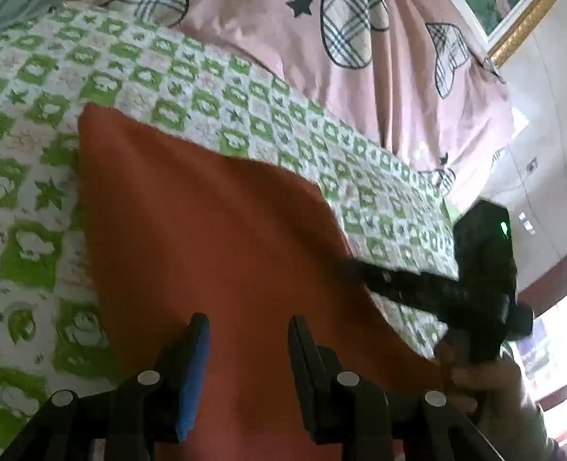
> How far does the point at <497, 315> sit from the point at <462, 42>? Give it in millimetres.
Measured in 3D, the distance from the point at <462, 42> to the point at <497, 315> is 711 millimetres.
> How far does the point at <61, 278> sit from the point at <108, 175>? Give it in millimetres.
Measured in 3D, the distance from the point at <108, 175> to the point at <61, 278> is 72 millimetres.
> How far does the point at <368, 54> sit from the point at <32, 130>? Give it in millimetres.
Measured in 3D, the distance from the point at <32, 130> to the point at <368, 54> is 531 millimetres.
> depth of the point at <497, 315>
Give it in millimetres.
The point at <497, 315> sits 168 millimetres from the camera.
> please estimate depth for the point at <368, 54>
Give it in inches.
The point at <368, 54> sits 18.4 inches from the camera.
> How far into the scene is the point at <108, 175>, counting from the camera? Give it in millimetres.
Along the camera's viewing axis, the point at <108, 175> is 165 millimetres out.
